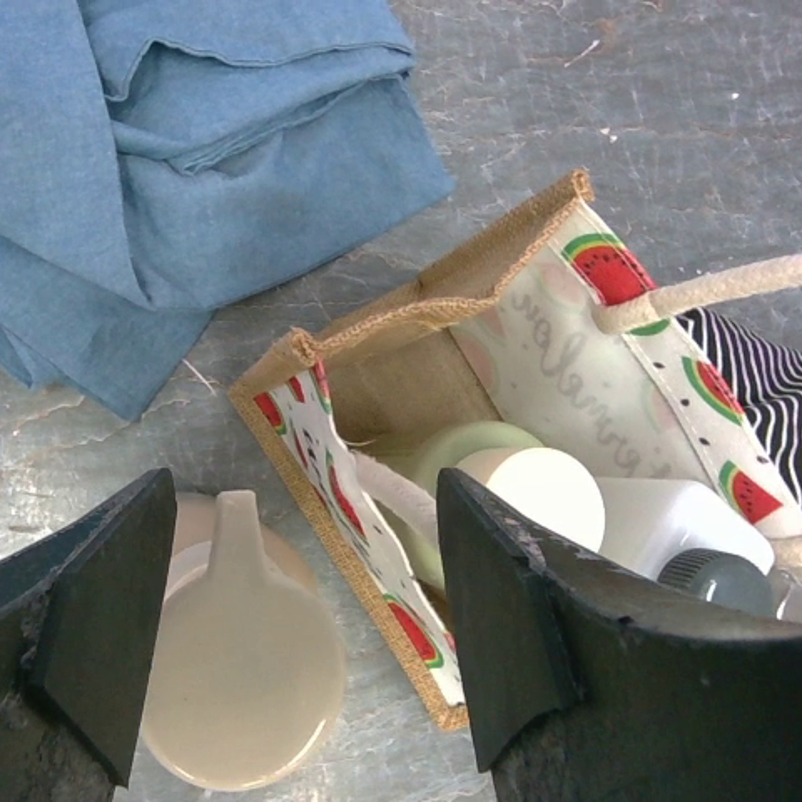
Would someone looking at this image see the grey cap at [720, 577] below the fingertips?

Yes

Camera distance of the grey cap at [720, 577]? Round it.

20 centimetres

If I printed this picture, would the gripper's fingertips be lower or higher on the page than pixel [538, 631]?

Higher

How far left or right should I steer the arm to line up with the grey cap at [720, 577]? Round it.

Right 13 centimetres

